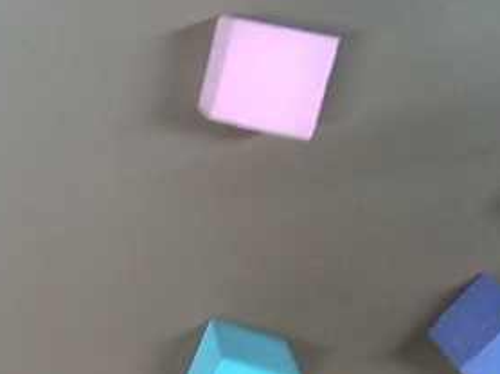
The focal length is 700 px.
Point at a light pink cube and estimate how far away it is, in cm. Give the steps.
Position in the image: (268, 71)
Endpoints: (256, 129), (279, 25)
Span in pixels = √((279 - 256)² + (129 - 25)²) = 107 px
Actual span ≈ 5.9 cm
Depth = focal length × actual span / span in pixels = 700 × 5.9 / 107 = 38.6 cm
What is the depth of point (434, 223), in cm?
50.5
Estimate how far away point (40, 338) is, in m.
0.520
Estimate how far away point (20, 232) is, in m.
0.488
